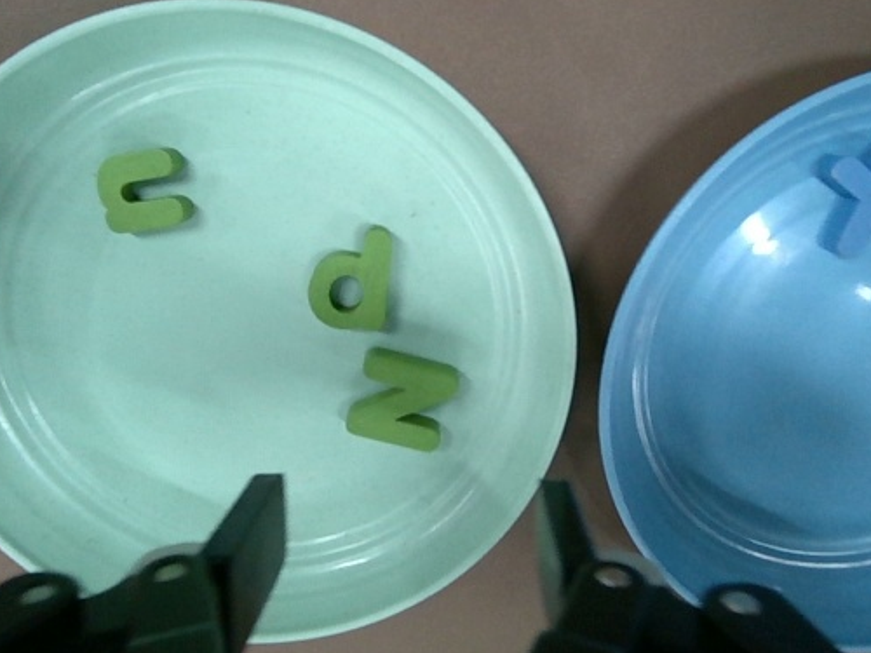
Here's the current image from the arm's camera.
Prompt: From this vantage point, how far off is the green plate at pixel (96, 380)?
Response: approx. 0.217m

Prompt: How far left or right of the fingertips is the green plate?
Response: left: 0.105m

